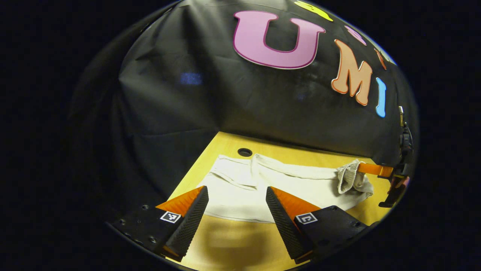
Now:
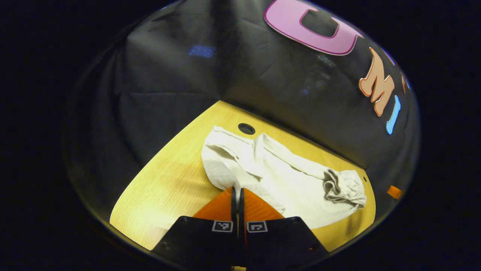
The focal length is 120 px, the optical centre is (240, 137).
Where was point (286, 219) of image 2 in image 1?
on the gripper
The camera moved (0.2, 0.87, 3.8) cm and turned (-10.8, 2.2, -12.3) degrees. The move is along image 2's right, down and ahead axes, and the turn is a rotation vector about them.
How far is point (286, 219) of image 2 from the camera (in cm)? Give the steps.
Same point in image 1: it moves with the camera, so can't triangulate
Depth ≈ 6.3 cm
